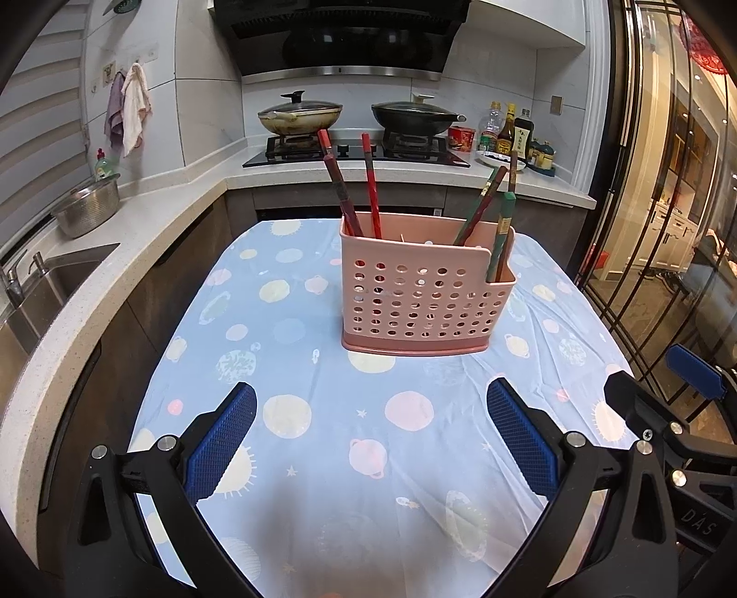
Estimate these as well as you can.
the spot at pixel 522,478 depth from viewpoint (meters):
0.204
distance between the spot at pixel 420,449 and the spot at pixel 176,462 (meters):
0.227
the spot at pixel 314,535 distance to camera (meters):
0.168
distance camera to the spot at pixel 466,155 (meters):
1.015
